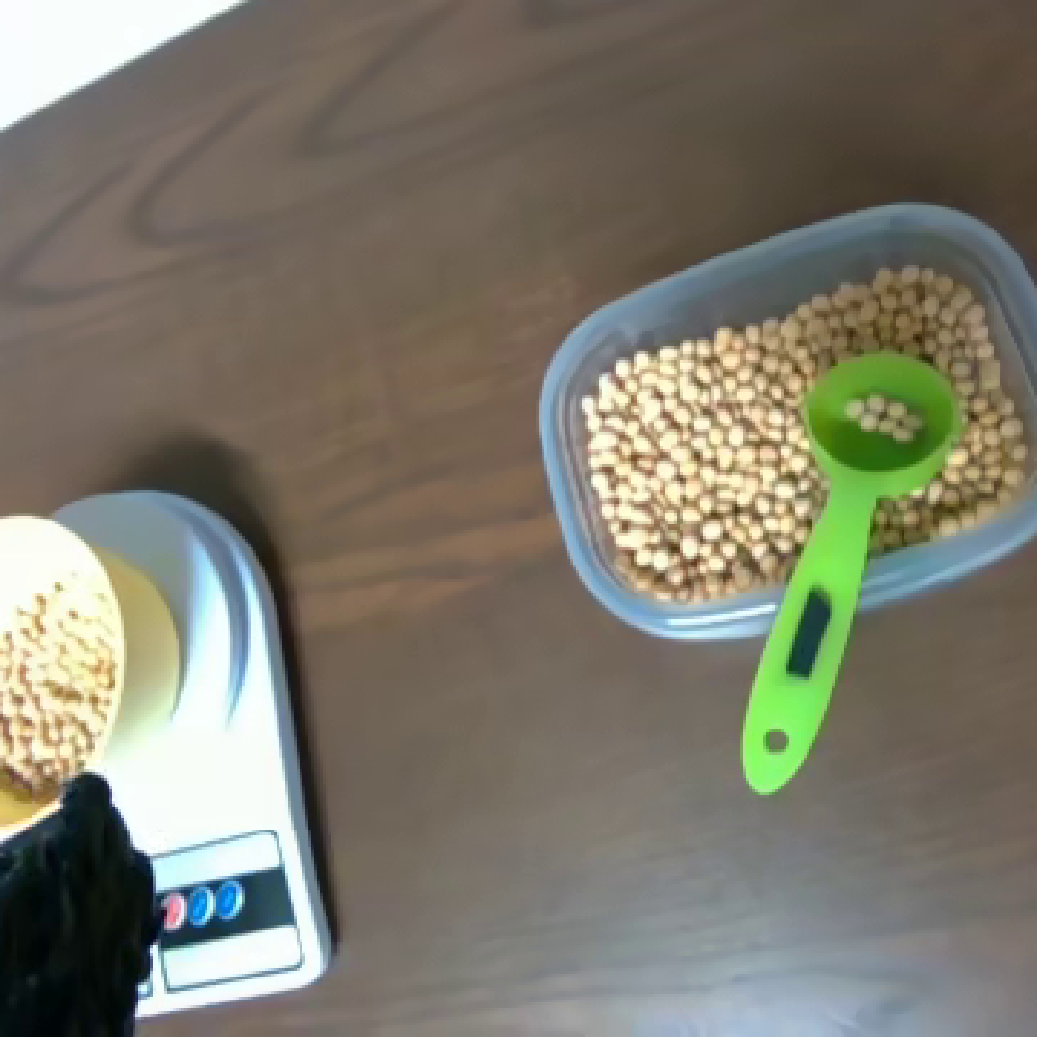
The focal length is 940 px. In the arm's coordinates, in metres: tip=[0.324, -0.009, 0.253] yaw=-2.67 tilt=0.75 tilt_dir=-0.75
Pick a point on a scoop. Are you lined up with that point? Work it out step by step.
Scoop: pixel (877, 465)
Where the gripper would land if lowered straight down: (798, 798)
Error right in the image: about 0.035 m
Error up in the image: about 0.101 m
Image right, in the arm's axes = (cos(yaw), sin(yaw)) = (cos(-2.67), sin(-2.67)) = (-0.891, -0.454)
Image up, in the arm's axes = (-sin(yaw), cos(yaw)) = (0.454, -0.891)
Move = error right * image right + error up * image up = 0.035 * (-0.891, -0.454) + 0.101 * (0.454, -0.891) = (0.015, -0.106) m
Target = tip + move = (0.324, -0.009) + (0.015, -0.106) = (0.339, -0.115) m
Distance to move = sqrt(0.015^2 + (-0.106)^2) = 0.107 m
Lined up (within 0.02 m)? 0.107 >= 0.02, so no
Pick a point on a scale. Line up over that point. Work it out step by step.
Scale: pixel (211, 787)
Where the gripper would land if lowered straight down: (798, 798)
Error right in the image: about -0.235 m
Error up in the image: about 0.001 m
Image right, in the arm's axes = (cos(yaw), sin(yaw)) = (cos(-2.67), sin(-2.67)) = (-0.891, -0.454)
Image up, in the arm's axes = (-sin(yaw), cos(yaw)) = (0.454, -0.891)
Move = error right * image right + error up * image up = -0.235 * (-0.891, -0.454) + 0.001 * (0.454, -0.891) = (0.210, 0.106) m
Target = tip + move = (0.324, -0.009) + (0.210, 0.106) = (0.534, 0.097) m
Distance to move = sqrt(0.210^2 + 0.106^2) = 0.235 m
Already lined up (within 0.02 m)? 0.235 >= 0.02, so no
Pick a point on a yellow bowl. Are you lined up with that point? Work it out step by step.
Yellow bowl: pixel (18, 551)
Where the gripper would land if lowered straight down: (798, 798)
Error right in the image: about -0.302 m
Error up in the image: about 0.093 m
Image right, in the arm's axes = (cos(yaw), sin(yaw)) = (cos(-2.67), sin(-2.67)) = (-0.891, -0.454)
Image up, in the arm's axes = (-sin(yaw), cos(yaw)) = (0.454, -0.891)
Move = error right * image right + error up * image up = -0.302 * (-0.891, -0.454) + 0.093 * (0.454, -0.891) = (0.311, 0.054) m
Target = tip + move = (0.324, -0.009) + (0.311, 0.054) = (0.635, 0.045) m
Distance to move = sqrt(0.311^2 + 0.054^2) = 0.316 m
Lined up (within 0.02 m)? 0.316 >= 0.02, so no
